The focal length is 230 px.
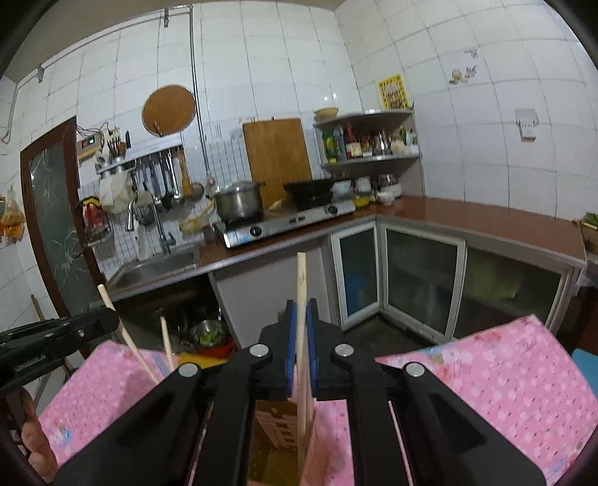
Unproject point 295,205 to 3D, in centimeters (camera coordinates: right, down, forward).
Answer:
(-2.4, -24.0, 134.8)

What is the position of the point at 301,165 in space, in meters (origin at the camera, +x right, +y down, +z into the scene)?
(0.011, -0.567, 1.561)

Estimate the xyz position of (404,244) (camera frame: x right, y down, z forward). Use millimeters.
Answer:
(544, -7, 1116)

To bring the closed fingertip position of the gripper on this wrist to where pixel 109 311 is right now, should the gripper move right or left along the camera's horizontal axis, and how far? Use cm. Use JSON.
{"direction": "left", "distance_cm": 15.0}

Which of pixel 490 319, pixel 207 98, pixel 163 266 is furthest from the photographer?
pixel 207 98

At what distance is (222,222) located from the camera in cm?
125.7

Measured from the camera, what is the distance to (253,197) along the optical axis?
1111 mm

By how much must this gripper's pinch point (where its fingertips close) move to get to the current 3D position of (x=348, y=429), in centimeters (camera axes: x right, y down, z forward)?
(6.0, 19.7, 9.0)

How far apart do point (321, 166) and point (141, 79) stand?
1.516 m

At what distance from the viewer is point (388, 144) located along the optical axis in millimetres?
1366

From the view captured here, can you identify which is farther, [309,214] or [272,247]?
[309,214]

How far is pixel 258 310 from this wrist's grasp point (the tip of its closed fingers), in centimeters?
103.3

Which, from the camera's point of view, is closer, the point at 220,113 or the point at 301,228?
the point at 301,228

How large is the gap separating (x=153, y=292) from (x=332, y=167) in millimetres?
1458

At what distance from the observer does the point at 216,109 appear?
4.090 ft

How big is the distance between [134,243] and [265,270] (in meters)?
0.881

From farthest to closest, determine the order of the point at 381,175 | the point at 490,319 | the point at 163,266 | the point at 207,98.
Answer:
1. the point at 381,175
2. the point at 207,98
3. the point at 163,266
4. the point at 490,319

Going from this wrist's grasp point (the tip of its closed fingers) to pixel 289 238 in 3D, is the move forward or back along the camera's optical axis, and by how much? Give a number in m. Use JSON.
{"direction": "forward", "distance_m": 0.913}

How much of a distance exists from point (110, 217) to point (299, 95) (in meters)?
1.581

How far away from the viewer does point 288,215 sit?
1089 millimetres

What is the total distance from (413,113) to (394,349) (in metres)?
1.561

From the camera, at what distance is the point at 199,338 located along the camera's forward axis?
1.103 meters

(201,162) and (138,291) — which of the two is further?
(201,162)

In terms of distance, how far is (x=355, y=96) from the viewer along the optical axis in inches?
65.28

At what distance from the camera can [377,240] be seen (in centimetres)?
125.7

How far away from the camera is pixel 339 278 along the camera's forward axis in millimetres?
1206

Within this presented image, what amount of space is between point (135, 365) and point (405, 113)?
6.143 ft
